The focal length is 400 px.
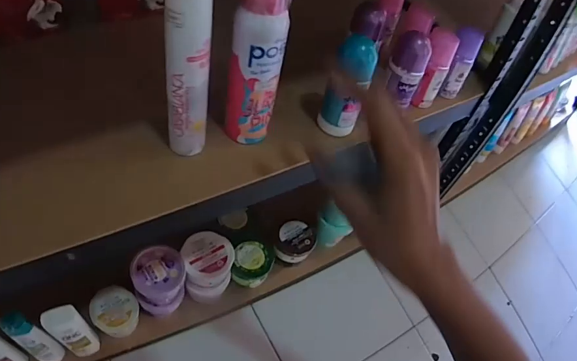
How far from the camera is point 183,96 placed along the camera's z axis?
0.31m

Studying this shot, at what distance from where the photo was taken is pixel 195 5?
0.25m

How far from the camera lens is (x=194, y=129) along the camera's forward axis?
340 mm

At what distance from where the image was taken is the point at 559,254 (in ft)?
3.34

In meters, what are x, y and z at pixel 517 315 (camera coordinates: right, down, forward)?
(0.608, 0.340, 0.875)

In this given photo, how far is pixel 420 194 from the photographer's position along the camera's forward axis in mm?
230

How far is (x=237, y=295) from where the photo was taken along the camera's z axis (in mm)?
698

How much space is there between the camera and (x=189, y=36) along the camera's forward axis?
0.861ft

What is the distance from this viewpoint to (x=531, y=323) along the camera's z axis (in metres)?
0.87

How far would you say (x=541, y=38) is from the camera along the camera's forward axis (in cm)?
53.4

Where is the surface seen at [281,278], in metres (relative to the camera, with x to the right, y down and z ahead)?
(-0.010, 0.182, 0.732)
